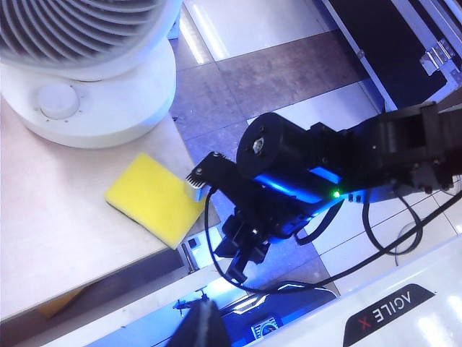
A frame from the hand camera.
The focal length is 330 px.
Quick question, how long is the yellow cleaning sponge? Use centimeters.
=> ~10.0 centimetres
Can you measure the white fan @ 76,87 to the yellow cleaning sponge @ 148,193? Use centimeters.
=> ~15.0 centimetres
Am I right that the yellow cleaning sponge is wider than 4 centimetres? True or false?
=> true
